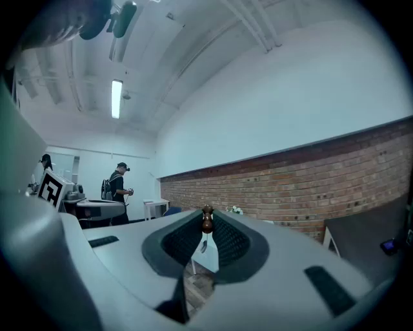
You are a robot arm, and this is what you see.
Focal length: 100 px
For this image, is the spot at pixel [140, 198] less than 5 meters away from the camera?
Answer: Yes.
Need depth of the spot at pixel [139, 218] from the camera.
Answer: 2.48 meters.
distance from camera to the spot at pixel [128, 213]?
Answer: 2.31 meters.
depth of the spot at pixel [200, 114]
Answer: 1.57 meters.
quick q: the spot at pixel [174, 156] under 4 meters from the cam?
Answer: Yes.
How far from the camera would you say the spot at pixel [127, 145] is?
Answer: 2.65 meters.
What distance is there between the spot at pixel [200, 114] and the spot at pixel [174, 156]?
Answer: 1.07 meters.
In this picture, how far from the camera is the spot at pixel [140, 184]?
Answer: 2.78 meters.
